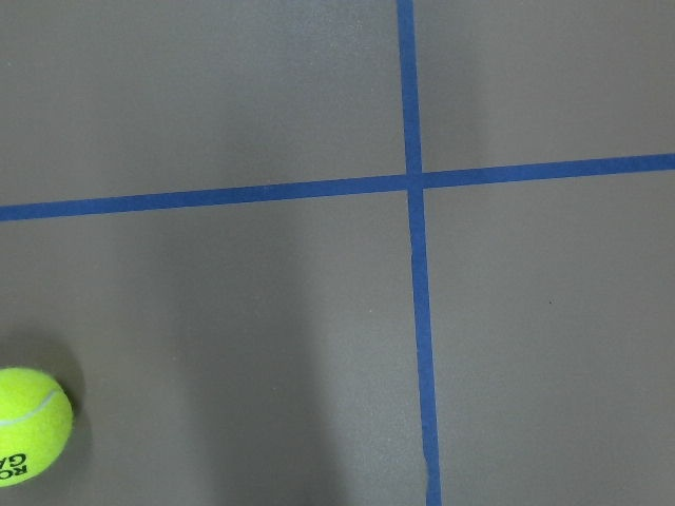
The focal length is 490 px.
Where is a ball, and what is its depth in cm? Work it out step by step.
Pixel: (36, 410)
Edges: (36, 370), (36, 474)
Span in the image = 474 - 370 = 104 px
Physical span ~ 6.2 cm
Depth = focal length * physical span / span in the image = 490 * 6.2 / 104 = 29.2 cm
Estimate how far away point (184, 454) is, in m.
0.333
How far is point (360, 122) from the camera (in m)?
0.312
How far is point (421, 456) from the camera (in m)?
0.328
